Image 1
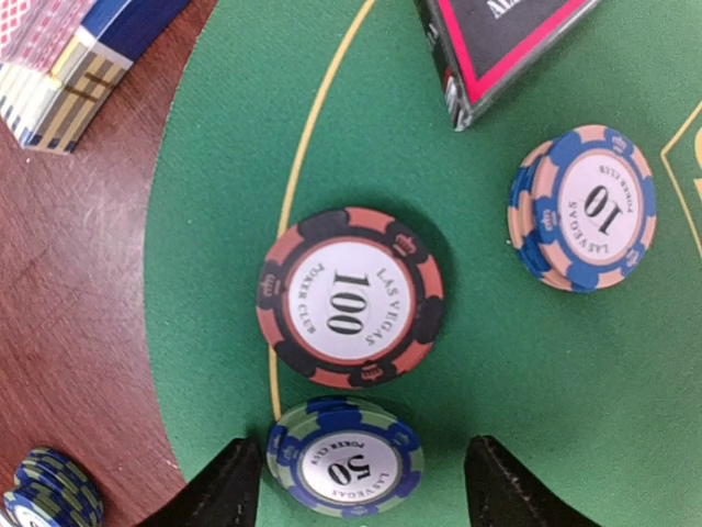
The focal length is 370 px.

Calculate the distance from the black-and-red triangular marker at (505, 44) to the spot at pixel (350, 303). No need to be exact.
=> around 7 centimetres
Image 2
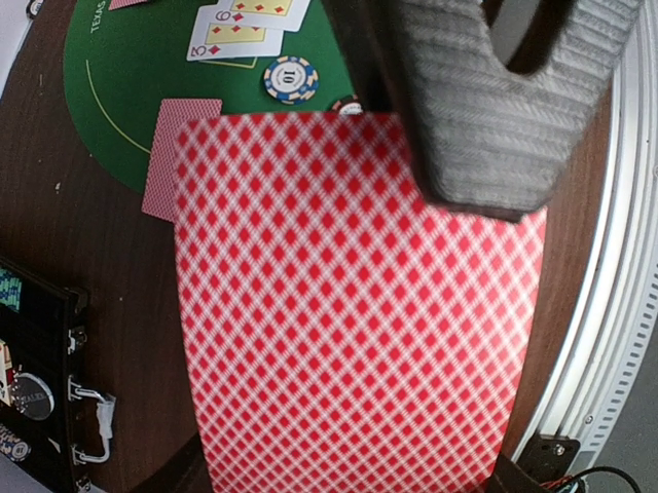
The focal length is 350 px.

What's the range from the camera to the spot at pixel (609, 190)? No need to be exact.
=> around 26 centimetres
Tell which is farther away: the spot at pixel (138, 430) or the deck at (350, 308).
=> the spot at pixel (138, 430)
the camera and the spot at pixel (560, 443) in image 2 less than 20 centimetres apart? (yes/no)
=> no
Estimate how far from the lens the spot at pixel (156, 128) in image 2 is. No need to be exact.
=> around 26 centimetres
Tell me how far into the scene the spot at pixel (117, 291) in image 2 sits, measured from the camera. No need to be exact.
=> around 28 centimetres
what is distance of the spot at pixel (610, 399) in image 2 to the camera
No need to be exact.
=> around 27 centimetres
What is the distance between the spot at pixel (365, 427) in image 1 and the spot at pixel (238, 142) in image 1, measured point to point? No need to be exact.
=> around 8 centimetres
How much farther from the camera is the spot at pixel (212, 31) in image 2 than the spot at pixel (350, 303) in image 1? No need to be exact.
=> 18 centimetres
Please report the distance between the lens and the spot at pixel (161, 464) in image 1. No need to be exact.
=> around 10 centimetres
